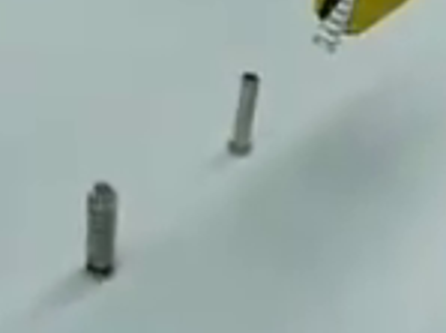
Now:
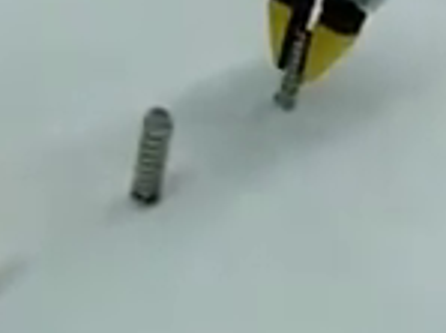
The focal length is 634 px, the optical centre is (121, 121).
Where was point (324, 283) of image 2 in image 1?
out of view
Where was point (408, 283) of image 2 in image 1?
[378, 324]
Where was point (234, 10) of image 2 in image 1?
[192, 51]
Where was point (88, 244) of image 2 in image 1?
[48, 321]
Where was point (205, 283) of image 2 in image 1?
out of view
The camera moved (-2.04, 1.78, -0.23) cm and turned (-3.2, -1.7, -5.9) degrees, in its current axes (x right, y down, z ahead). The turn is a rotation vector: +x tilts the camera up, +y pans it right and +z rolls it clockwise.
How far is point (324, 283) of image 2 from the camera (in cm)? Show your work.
In image 1: out of view, so can't triangulate
Depth by eye ≈ 31.1 cm
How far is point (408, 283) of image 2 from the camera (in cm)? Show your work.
In image 1: (378, 324)
Lens distortion: too large to triangulate
Depth by eye ≈ 31.3 cm
